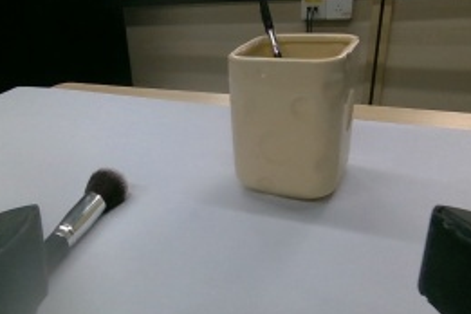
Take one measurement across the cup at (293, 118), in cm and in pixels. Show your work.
Actual span ≈ 13.2 cm
Edges: (293, 35), (293, 197)
Apparent span = 197 - 35 = 162 px
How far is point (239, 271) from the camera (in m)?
0.248
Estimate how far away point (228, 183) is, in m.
0.341
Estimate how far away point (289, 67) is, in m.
0.251
